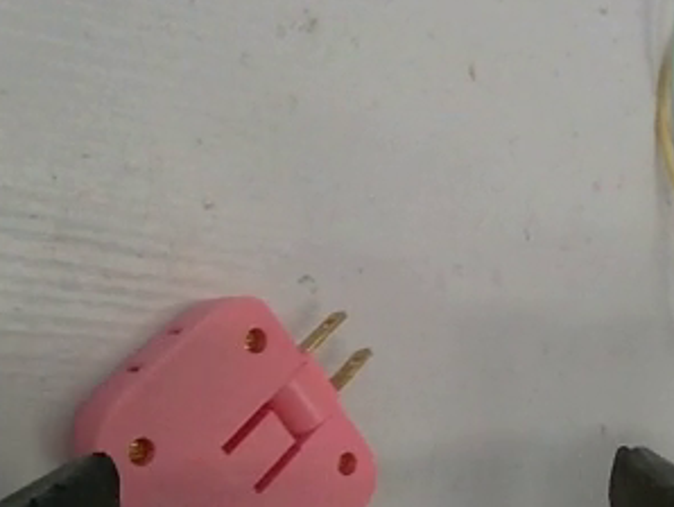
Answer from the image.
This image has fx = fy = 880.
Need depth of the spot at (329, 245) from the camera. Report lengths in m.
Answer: It's roughly 0.235 metres from the lens.
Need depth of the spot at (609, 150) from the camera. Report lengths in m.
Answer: It's roughly 0.308 metres from the lens.
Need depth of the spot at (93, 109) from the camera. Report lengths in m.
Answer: It's roughly 0.202 metres from the lens.
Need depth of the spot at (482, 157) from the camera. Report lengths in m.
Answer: It's roughly 0.271 metres from the lens.
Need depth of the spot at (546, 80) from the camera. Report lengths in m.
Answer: It's roughly 0.291 metres from the lens.
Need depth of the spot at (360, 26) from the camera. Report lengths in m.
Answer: It's roughly 0.247 metres from the lens.
